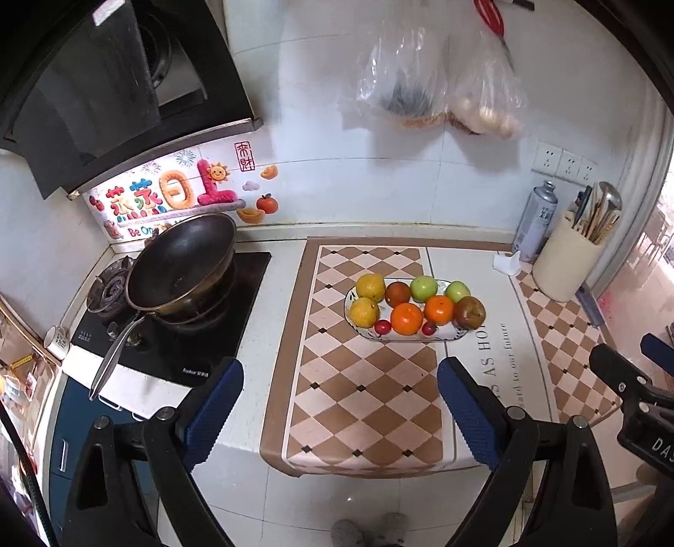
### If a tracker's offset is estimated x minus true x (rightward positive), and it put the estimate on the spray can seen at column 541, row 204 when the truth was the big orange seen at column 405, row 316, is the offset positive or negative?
positive

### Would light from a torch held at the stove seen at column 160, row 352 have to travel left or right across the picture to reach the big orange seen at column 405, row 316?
right

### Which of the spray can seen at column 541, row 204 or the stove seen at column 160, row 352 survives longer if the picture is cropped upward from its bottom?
the spray can

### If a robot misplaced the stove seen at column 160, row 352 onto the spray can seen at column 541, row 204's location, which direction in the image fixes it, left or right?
left

